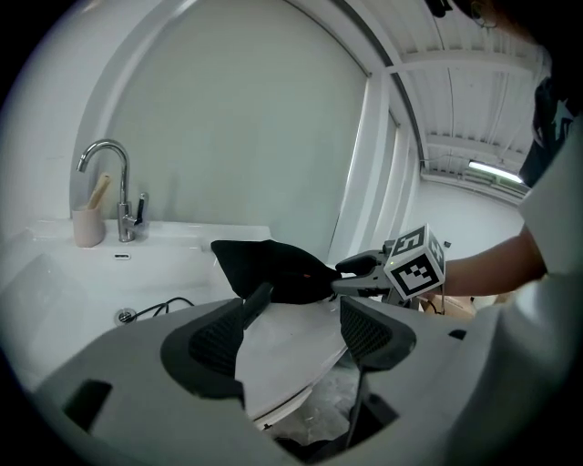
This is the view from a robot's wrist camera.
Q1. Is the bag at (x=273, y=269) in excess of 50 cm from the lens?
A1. No.

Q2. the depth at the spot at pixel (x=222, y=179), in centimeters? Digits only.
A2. 55

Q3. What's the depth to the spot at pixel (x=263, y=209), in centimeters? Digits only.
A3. 73

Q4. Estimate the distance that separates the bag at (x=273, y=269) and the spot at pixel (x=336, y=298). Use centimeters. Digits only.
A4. 16

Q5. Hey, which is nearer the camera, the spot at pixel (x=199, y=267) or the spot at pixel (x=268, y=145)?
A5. spot at pixel (x=199, y=267)

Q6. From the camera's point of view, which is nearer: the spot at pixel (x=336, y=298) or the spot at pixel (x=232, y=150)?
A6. spot at pixel (x=336, y=298)

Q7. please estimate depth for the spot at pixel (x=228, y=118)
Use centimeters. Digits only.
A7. 48

